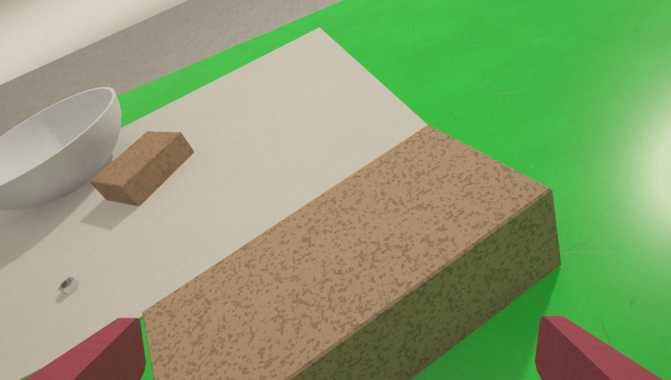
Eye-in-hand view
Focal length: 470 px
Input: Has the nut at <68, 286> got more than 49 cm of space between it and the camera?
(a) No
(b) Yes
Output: (a) No
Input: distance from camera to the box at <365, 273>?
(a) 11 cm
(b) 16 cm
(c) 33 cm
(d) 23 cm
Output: (b) 16 cm
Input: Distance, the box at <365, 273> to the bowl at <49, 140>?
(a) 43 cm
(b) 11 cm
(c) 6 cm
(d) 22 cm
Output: (a) 43 cm
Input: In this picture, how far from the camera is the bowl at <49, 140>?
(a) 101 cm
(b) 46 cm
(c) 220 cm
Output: (b) 46 cm
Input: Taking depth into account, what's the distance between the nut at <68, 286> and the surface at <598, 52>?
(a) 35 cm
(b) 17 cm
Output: (a) 35 cm
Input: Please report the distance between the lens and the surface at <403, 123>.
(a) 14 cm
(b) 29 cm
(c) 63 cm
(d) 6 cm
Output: (b) 29 cm
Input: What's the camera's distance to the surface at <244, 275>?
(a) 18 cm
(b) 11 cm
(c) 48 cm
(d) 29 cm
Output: (a) 18 cm
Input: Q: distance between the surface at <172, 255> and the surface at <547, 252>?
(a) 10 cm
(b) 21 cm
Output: (b) 21 cm
